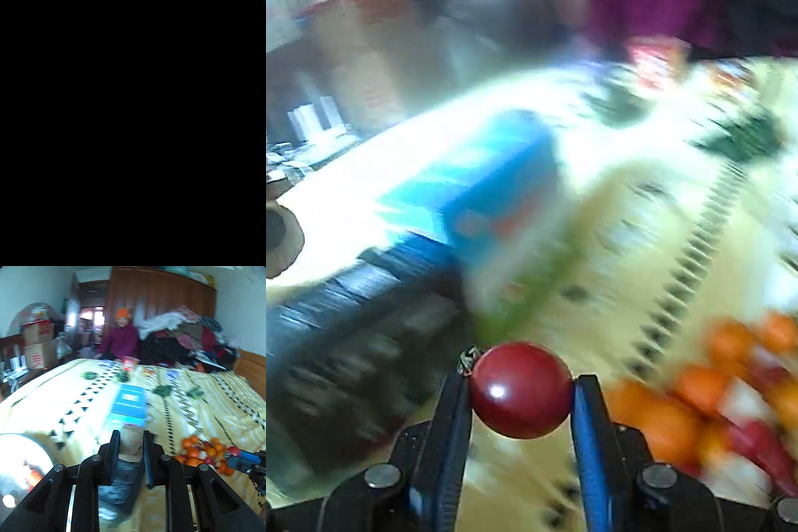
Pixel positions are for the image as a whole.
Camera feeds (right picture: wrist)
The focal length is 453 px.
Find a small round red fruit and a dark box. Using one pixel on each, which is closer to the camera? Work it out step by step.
Small round red fruit: pixel (520, 391), depth ≈ 10.8 cm
Dark box: pixel (353, 360), depth ≈ 25.9 cm
Compare the depths: 10.8 < 25.9
Closer to the camera: small round red fruit
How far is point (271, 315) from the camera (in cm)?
26.9
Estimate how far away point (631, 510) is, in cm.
7.2
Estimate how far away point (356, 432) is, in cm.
27.8
